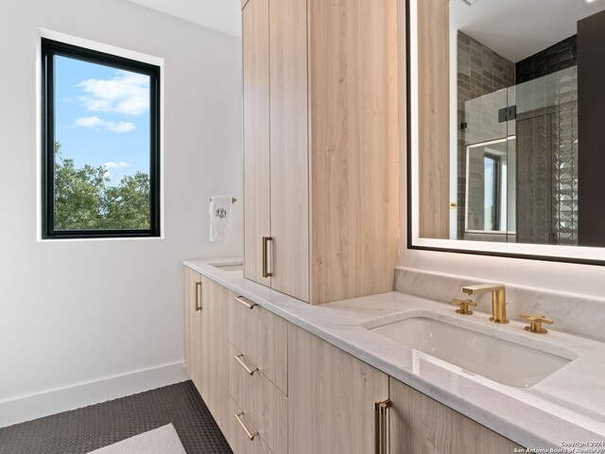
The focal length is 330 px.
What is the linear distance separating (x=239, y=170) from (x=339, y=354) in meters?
2.06

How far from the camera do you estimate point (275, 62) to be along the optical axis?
1.36m

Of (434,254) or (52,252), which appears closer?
(434,254)

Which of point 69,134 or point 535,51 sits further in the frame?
point 69,134

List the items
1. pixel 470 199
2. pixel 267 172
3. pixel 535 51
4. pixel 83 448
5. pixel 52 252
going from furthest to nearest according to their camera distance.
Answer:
pixel 52 252
pixel 83 448
pixel 267 172
pixel 470 199
pixel 535 51

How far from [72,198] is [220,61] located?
1.46m

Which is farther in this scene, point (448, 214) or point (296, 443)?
point (448, 214)

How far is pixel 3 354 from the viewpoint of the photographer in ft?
6.16

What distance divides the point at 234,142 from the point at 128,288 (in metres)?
1.33

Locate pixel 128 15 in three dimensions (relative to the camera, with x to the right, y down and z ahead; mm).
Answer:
(-1181, -1430, 2211)

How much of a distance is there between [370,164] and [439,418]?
907 mm

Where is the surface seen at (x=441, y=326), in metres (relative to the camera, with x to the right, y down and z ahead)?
(0.45, 0.32, 1.04)

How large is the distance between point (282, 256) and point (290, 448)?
0.65m

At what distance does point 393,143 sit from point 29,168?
2.07 m

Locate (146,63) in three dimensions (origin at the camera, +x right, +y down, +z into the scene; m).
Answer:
(-1.14, -1.19, 2.38)

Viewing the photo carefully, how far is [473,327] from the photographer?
95 cm

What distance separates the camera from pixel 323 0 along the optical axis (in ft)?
3.78

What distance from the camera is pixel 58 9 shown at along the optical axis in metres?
2.01

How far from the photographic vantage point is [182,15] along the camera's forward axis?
235cm

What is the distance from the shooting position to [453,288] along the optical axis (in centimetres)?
115

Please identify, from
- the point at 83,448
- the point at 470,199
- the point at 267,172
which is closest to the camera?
the point at 470,199

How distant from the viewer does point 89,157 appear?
223cm

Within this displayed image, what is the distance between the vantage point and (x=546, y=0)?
0.98 meters
